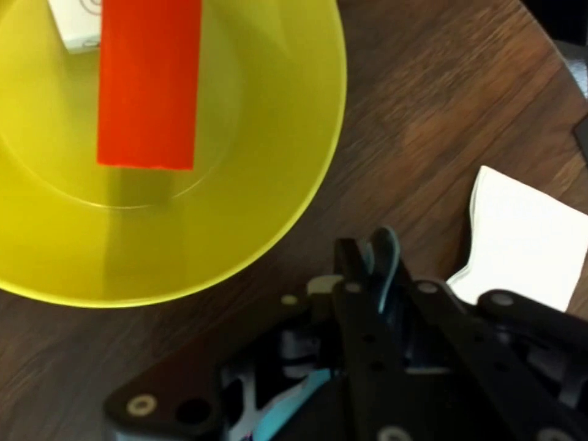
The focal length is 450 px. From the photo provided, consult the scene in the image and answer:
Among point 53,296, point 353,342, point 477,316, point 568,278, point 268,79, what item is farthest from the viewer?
point 568,278

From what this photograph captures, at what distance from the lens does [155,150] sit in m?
0.139

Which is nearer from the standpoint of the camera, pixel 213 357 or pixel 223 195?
pixel 213 357

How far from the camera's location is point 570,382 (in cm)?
10.6

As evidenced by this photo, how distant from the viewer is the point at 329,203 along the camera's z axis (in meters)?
0.268

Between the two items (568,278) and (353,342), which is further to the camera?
(568,278)

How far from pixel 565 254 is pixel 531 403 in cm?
30.4

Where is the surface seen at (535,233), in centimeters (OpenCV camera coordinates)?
(17.0, 0.9, 32.2)

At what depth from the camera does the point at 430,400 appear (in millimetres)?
86

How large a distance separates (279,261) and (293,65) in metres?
0.110

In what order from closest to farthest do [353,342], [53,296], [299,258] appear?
[353,342] → [53,296] → [299,258]

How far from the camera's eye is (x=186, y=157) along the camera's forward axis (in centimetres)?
14.3

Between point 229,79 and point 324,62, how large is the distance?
6.1cm

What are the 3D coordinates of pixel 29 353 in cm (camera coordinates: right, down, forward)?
(-13.1, 6.6, 21.8)

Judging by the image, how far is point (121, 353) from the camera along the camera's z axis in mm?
234

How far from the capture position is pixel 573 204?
33.9 centimetres

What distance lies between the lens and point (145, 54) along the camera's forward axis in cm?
13.4

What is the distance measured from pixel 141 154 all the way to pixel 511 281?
0.276 meters

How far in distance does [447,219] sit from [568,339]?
19.9cm

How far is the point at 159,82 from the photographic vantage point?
0.137 metres

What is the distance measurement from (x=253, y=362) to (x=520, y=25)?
301mm

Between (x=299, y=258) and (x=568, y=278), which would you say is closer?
(x=299, y=258)

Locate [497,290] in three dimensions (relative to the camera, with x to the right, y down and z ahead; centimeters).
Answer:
(5.6, 2.0, 12.7)
